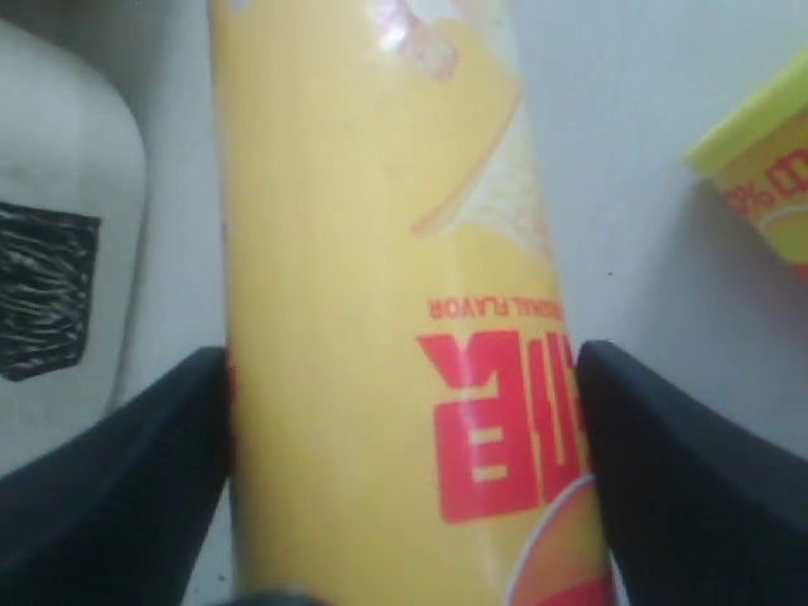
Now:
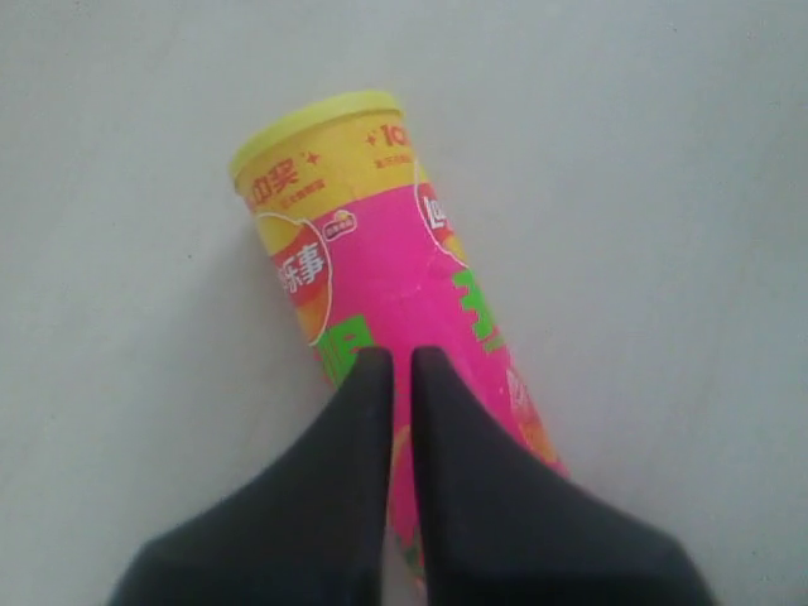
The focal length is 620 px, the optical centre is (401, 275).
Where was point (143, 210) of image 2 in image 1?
[550, 207]
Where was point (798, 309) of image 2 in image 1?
out of view
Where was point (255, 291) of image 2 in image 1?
[752, 270]
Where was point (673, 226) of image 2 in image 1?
out of view
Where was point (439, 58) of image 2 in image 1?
out of view
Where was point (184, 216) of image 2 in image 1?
[609, 197]
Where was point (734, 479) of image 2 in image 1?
out of view
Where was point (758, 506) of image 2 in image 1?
out of view
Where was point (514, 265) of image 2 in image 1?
out of view
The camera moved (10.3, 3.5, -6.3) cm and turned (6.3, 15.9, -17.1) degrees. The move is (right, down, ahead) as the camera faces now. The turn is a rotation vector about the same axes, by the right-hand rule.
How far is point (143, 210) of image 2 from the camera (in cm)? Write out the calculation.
Match in image 1: (550, 207)
Lens distortion: small
Corrected for the turn = (550, 207) rotated by (-6.3, -15.9, 17.1) degrees = (380, 296)
Parallax in x = 380 - 143 = 237 px
Pixels from centre = 380 - 401 = -21 px
Depth = (focal length * move right - pixels from centre * move ahead) / parallax = (620 * 10.3 - (-21) * (-6.3)) / 237 = (6386 - 132.3) / 237 = 6253.7 / 237 = 26.4 cm
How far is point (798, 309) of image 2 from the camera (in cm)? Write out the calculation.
Match in image 1: out of view, so can't triangulate
Depth by eye ≈ 26.6 cm
